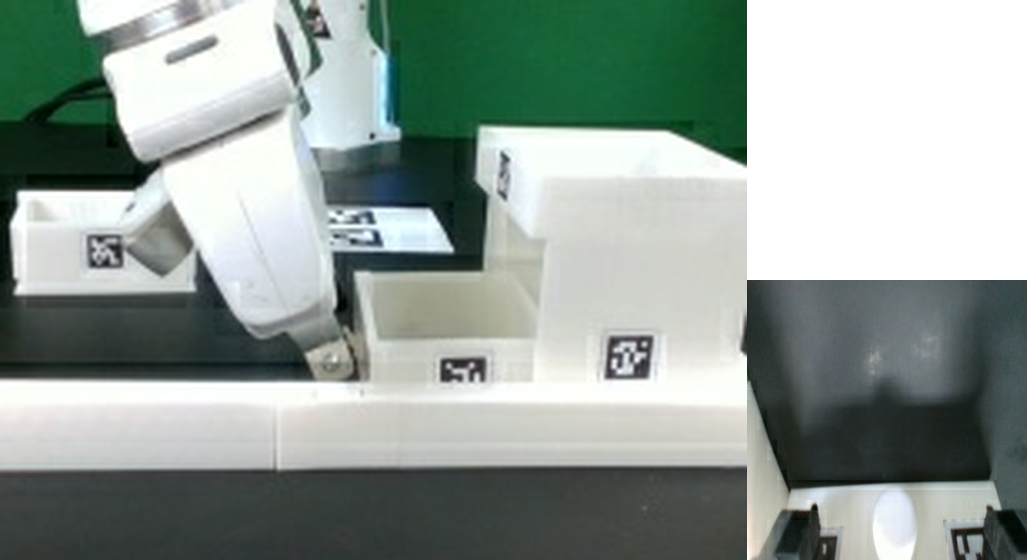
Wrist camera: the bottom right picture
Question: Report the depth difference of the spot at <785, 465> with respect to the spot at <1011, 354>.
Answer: 0.022 m

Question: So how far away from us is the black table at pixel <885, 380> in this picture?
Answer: 0.084 m

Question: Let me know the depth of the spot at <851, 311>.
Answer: 0.072 m

